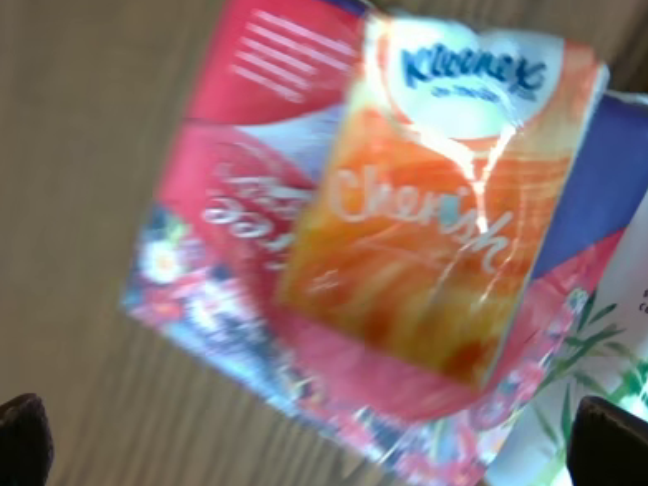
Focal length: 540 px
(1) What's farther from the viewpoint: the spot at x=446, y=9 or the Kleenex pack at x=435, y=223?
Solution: The spot at x=446, y=9.
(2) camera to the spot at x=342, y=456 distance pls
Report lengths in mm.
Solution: 214 mm.
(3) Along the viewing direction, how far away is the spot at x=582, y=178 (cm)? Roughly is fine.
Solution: 13 cm.
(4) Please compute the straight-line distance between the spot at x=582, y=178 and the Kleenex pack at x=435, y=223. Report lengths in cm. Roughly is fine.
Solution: 4 cm.
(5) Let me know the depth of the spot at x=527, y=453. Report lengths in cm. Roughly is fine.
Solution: 15 cm.
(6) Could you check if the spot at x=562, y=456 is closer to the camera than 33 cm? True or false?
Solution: True.
